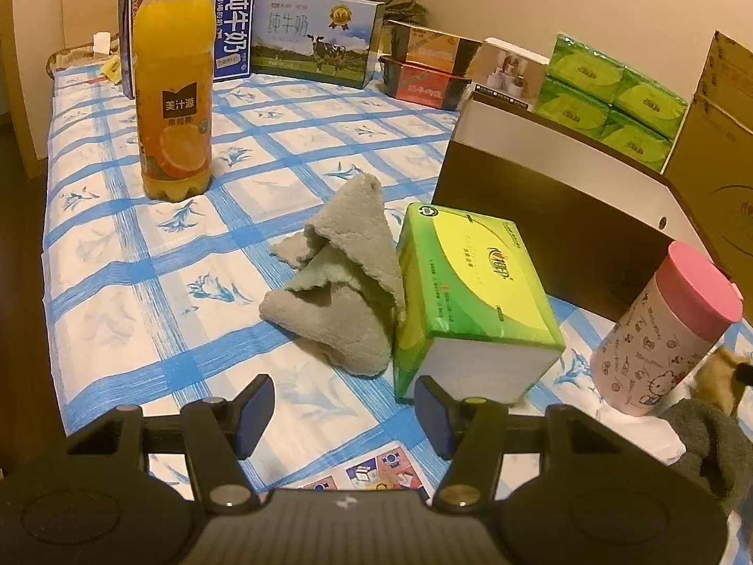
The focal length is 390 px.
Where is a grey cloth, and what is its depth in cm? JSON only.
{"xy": [345, 301], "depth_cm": 26.2}
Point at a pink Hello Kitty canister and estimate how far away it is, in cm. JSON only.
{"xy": [646, 352], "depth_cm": 24.4}
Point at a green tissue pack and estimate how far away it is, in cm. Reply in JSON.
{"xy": [480, 327], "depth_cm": 21.7}
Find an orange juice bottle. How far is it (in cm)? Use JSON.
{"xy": [173, 35], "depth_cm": 28.9}
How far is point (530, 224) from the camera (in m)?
0.333
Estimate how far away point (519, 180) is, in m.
0.312
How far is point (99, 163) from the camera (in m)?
0.440
